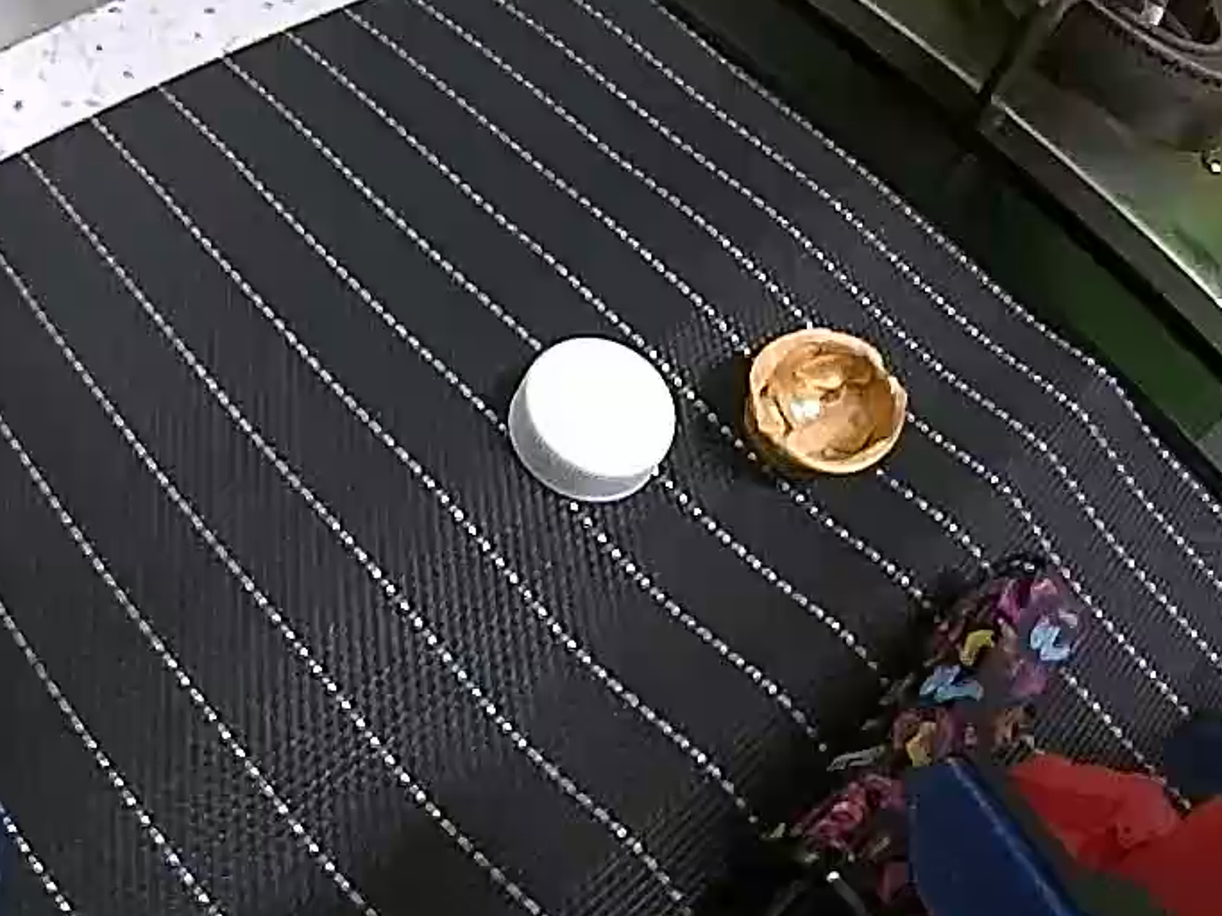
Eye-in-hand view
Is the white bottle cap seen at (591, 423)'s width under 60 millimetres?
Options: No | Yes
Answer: Yes
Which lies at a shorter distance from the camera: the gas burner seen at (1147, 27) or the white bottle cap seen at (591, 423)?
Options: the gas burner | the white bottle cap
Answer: the white bottle cap
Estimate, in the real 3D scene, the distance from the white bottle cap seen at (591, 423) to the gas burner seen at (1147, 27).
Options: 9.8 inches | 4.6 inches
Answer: 9.8 inches
